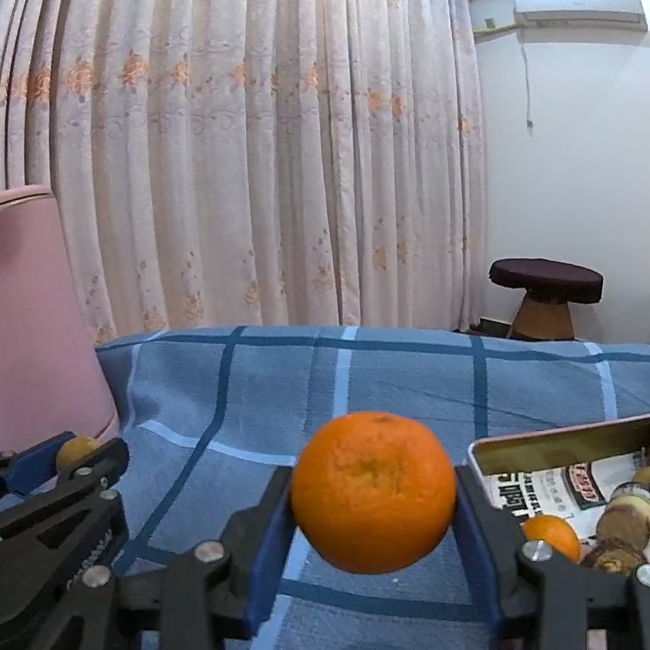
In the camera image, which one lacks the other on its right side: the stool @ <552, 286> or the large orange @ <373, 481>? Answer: The stool
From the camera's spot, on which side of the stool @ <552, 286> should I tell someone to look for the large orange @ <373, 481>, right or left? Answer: Left
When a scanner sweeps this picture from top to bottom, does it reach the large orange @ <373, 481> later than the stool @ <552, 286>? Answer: Yes
